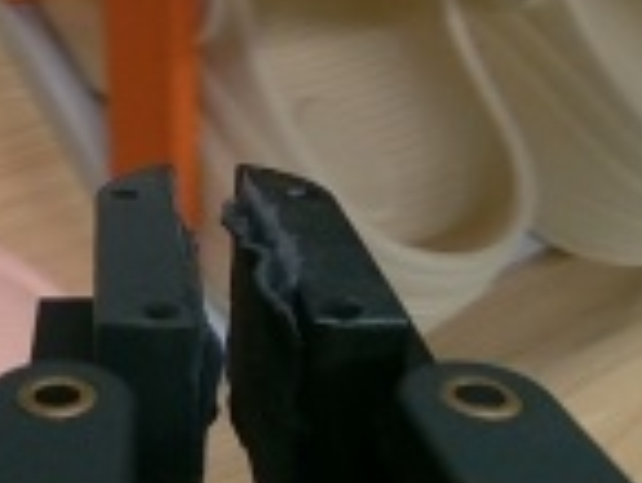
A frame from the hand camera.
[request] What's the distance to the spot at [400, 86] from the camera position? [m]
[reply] 0.286
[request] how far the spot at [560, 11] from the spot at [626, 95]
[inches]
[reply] 1.2
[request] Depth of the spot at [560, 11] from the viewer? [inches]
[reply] 12.0
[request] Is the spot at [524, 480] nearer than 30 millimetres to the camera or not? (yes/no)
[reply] no
